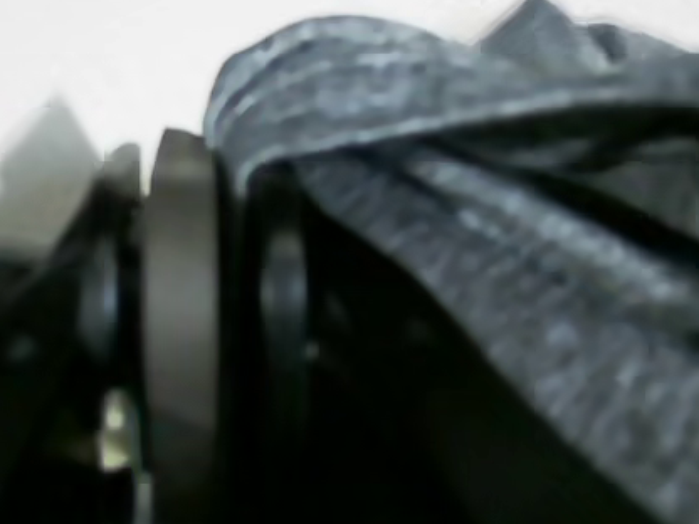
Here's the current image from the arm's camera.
[request] Out of the spot at (530, 471) and the spot at (131, 10), which one is the farther away?
(A) the spot at (530, 471)
(B) the spot at (131, 10)
[reply] (B) the spot at (131, 10)
[request] So how far away from us is the spot at (528, 455) in this picture?
(A) 2in
(B) 3in
(C) 1in
[reply] (B) 3in
[request] Calculate the distance from the spot at (530, 471) to the spot at (131, 10).
(A) 5in
(B) 8in
[reply] (B) 8in
[request] Is the separation between the spot at (36, 336) and the camera under 2in?
(A) No
(B) Yes
[reply] (A) No
[request] More than 2in between the camera and the spot at (182, 271)?
(A) Yes
(B) No
[reply] (A) Yes
